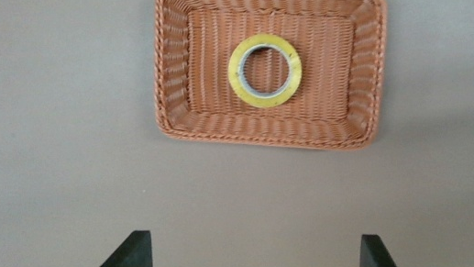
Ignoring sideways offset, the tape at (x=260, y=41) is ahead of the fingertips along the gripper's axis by 39 cm.
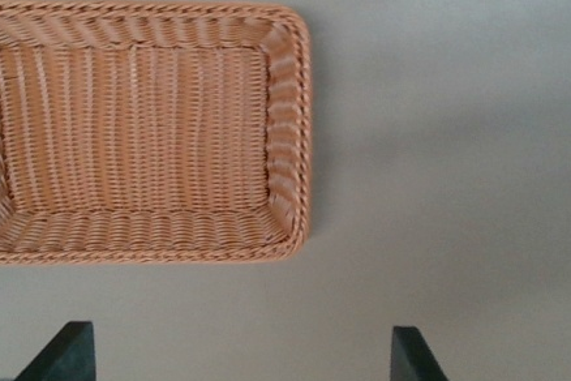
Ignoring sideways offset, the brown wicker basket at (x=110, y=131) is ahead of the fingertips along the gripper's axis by 36 cm.
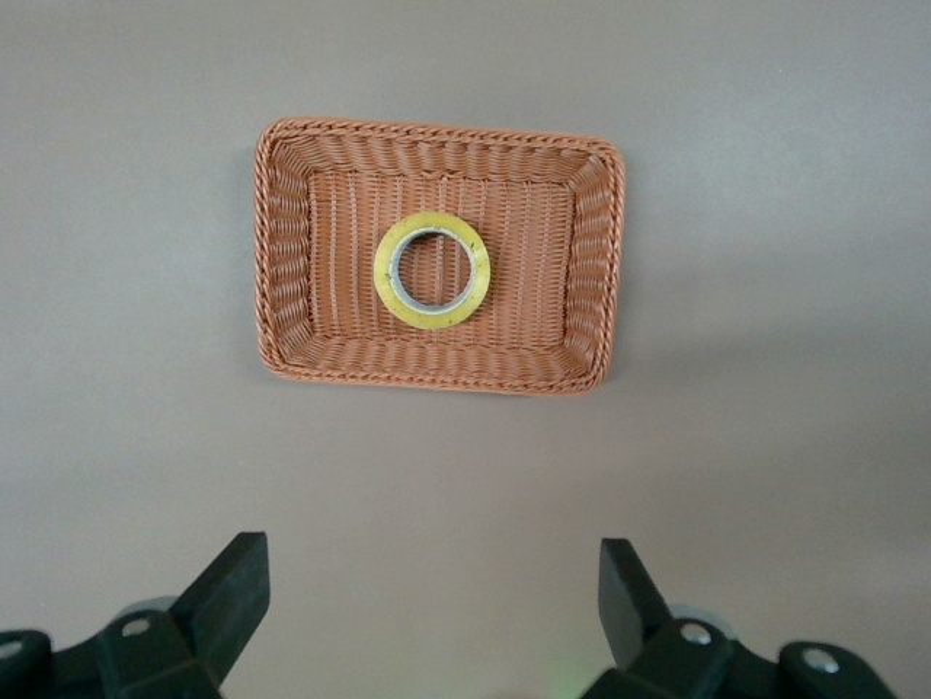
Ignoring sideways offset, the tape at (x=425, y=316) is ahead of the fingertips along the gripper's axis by 40 cm.
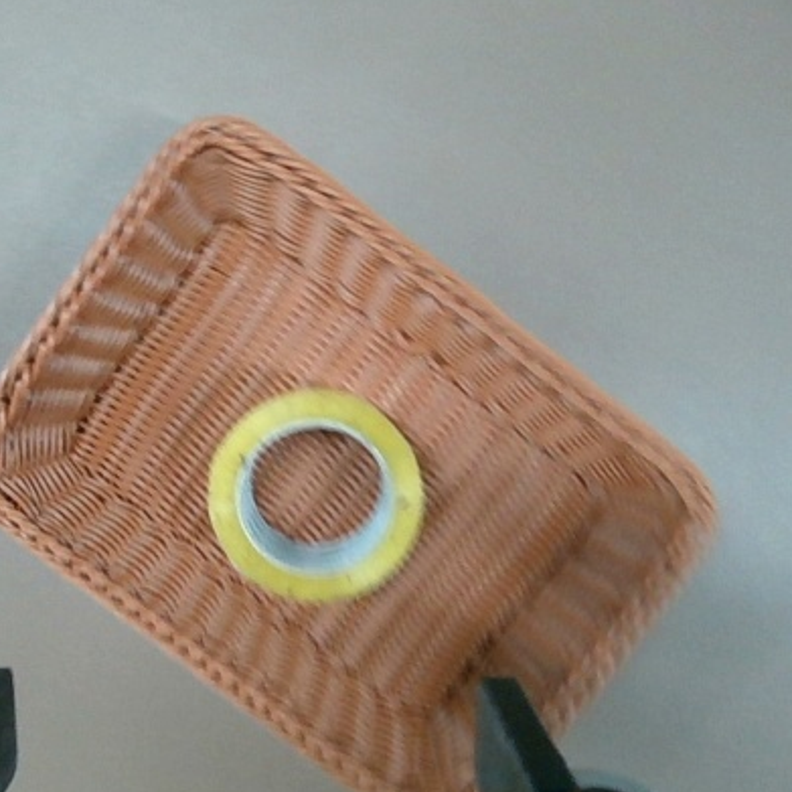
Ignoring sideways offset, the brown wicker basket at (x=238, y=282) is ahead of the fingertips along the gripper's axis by 30 cm.
